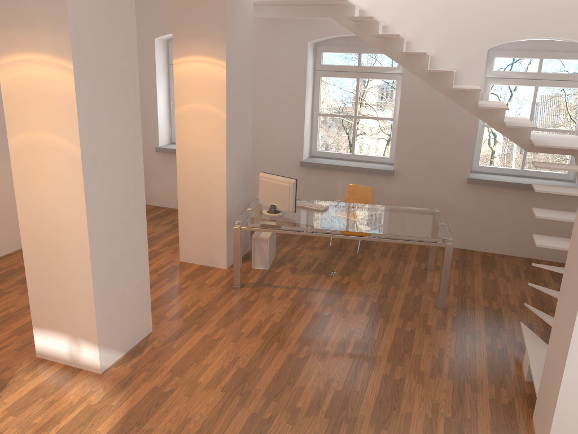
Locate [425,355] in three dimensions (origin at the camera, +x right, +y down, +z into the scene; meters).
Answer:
(1.17, 1.19, 4.30)

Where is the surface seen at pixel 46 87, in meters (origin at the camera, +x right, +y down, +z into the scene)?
(-1.61, -0.86, 3.33)

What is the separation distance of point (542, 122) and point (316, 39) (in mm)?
3982

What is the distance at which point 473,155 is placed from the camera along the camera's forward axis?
6.82 m

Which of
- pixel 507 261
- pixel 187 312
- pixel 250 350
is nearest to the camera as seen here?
pixel 250 350

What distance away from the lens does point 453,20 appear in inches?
242

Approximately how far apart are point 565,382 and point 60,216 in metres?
3.46

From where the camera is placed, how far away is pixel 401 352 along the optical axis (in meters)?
4.32

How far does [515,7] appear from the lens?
589cm

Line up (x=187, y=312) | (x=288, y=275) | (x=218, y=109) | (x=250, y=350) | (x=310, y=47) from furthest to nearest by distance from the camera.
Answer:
(x=310, y=47)
(x=288, y=275)
(x=218, y=109)
(x=187, y=312)
(x=250, y=350)

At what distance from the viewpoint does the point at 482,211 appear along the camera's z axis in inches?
261

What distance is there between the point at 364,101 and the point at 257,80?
95.7 inches

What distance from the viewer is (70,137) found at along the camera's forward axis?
3.37 meters

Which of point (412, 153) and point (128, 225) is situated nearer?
point (128, 225)

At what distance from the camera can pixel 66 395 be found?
143 inches

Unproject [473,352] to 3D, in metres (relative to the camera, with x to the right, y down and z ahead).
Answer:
(1.61, 1.18, 4.36)

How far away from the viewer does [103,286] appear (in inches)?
149

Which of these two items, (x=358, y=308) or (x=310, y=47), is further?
(x=310, y=47)

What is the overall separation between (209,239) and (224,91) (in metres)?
1.70

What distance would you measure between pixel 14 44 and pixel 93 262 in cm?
156

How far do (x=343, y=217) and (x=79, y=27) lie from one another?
10.7ft

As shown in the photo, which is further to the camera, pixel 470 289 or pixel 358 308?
pixel 470 289

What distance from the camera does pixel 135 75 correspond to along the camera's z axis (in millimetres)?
3833
